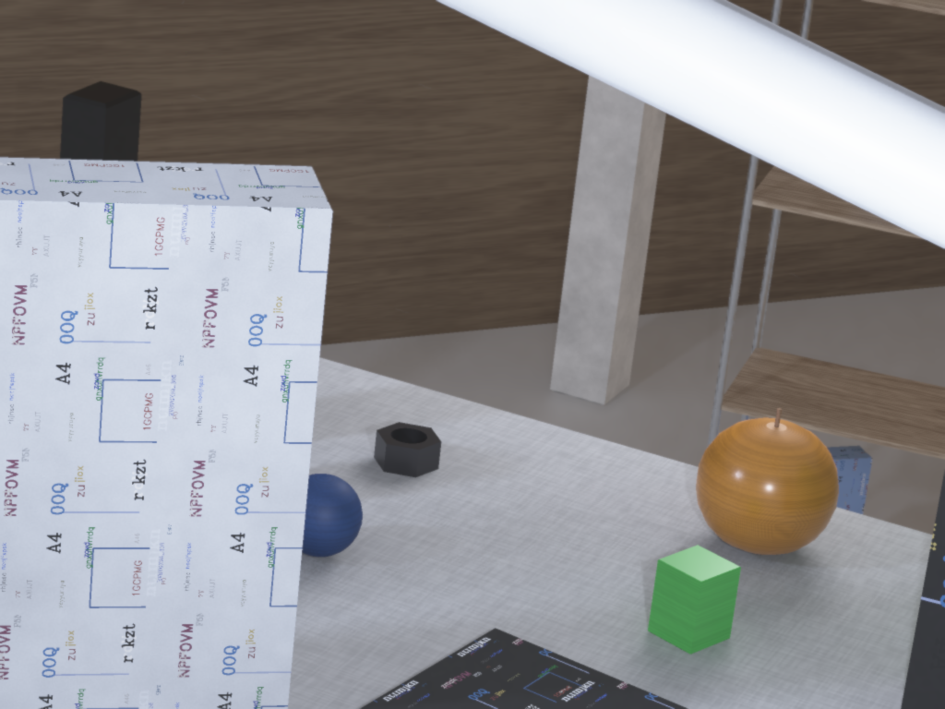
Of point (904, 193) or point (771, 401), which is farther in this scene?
point (771, 401)

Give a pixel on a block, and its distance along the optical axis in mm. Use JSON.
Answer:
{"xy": [694, 599], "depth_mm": 1407}

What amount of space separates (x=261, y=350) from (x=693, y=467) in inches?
17.98

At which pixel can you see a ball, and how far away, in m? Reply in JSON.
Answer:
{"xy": [330, 516], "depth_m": 1.450}

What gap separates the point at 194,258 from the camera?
120.6 cm

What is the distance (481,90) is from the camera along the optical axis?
404.9cm

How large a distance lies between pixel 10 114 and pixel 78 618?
2.546 metres

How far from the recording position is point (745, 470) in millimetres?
1495

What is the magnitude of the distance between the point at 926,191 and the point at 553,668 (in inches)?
18.73

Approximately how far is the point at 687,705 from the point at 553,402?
8.591ft

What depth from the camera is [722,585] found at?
1.416 m

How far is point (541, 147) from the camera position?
4.132m

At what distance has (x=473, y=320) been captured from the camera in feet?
13.768

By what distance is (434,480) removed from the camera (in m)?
1.574

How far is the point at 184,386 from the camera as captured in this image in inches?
48.36

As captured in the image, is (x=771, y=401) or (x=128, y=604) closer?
(x=128, y=604)

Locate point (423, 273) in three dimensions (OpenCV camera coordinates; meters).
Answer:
(-0.071, -0.116, 4.124)

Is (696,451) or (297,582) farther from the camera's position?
(696,451)

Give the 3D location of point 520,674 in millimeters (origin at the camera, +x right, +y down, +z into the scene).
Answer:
(23, 152, 1361)
